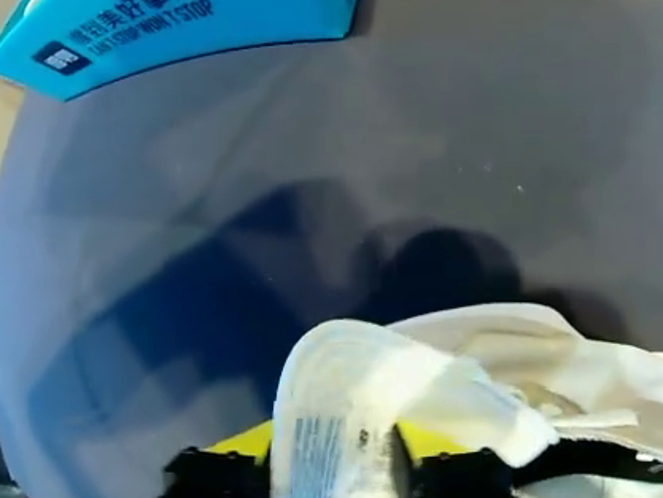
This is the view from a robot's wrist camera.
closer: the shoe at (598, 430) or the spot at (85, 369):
the shoe at (598, 430)
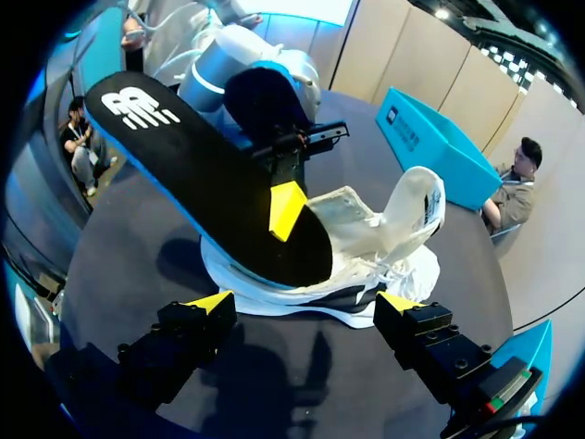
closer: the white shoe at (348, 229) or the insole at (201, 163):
the insole
